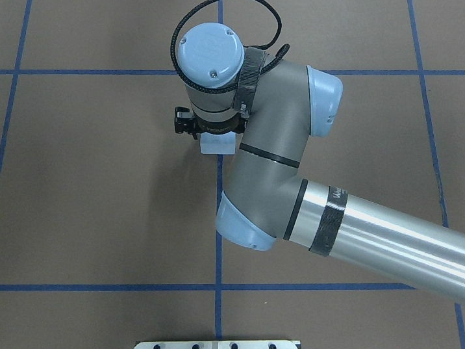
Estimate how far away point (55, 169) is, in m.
0.825
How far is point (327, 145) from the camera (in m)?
0.851
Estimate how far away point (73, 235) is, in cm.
78.7
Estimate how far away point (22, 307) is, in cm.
74.0
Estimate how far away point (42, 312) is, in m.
0.738
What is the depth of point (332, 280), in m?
0.764
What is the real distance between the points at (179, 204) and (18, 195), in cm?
28.8
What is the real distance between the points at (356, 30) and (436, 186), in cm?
34.6
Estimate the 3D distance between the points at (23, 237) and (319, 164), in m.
0.539
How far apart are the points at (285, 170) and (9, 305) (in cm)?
53.7
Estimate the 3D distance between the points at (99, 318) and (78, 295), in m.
0.054
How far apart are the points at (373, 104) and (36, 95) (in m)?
0.654
